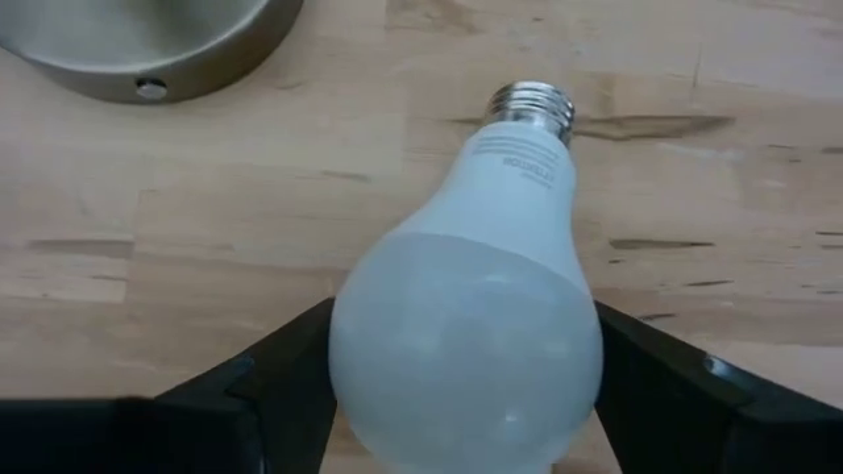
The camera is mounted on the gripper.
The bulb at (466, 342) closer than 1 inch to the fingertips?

No.

